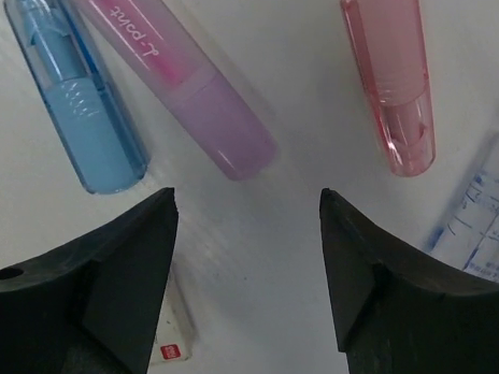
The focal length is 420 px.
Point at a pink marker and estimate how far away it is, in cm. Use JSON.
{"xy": [379, 4], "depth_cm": 15.1}
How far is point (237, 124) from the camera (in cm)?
16.2
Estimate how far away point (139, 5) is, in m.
0.146
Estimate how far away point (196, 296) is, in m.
0.212
